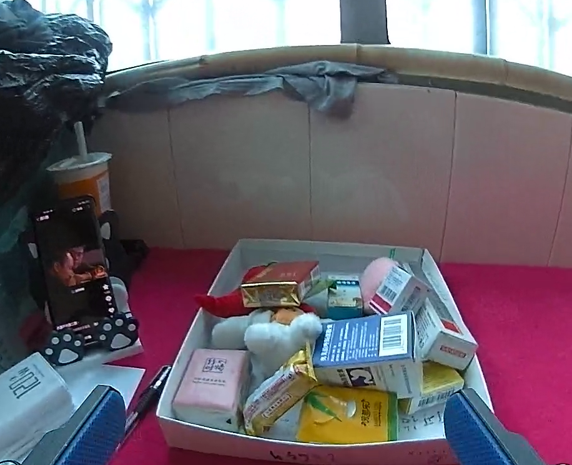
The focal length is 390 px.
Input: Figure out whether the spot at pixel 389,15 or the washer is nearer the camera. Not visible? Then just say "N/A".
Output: N/A
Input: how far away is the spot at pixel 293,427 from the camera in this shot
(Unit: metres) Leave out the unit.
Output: 0.277
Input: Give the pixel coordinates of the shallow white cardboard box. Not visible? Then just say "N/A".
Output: 308,450
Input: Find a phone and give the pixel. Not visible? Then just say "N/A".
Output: 74,261
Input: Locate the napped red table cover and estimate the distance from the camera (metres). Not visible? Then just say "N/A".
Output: 571,367, 0.314m
